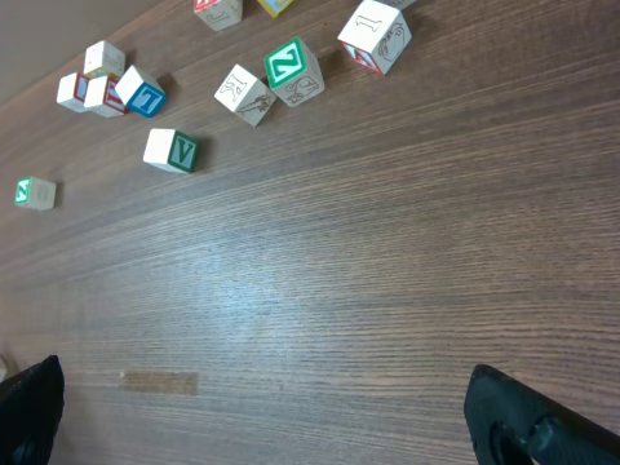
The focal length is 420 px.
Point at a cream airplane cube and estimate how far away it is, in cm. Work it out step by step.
Position in the image: (244, 94)
Opposite edges: (225, 81), (266, 110)
Span in the image = sqrt((266 - 225)^2 + (110 - 81)^2) = 50 px
Physical span: about 3.8 cm
Depth = focal length * physical span / span in the image = 420 * 3.8 / 50 = 31.9 cm
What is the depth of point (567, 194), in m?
0.213
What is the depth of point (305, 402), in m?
0.268
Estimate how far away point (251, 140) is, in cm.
33.3
